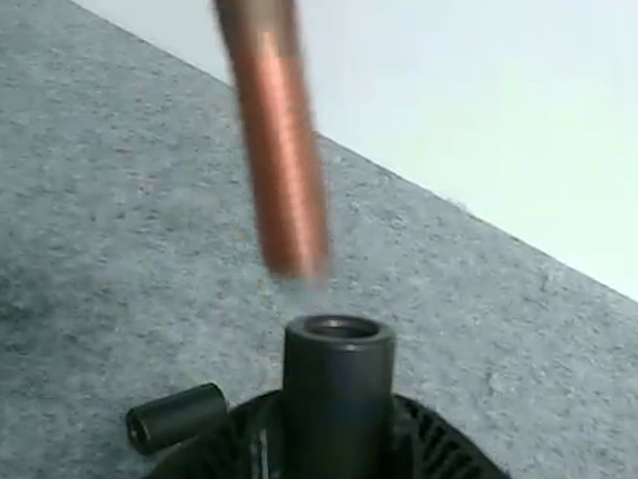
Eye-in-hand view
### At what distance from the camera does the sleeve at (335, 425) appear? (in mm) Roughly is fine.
112 millimeters

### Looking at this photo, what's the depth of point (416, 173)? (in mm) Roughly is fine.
509 millimeters

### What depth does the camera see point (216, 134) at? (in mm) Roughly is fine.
496 millimeters

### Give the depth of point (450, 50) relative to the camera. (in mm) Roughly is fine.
466 millimeters

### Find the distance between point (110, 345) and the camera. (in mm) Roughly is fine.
297 millimeters

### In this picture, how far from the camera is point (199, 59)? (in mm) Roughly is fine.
590 millimeters

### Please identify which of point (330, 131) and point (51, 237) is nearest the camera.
point (51, 237)

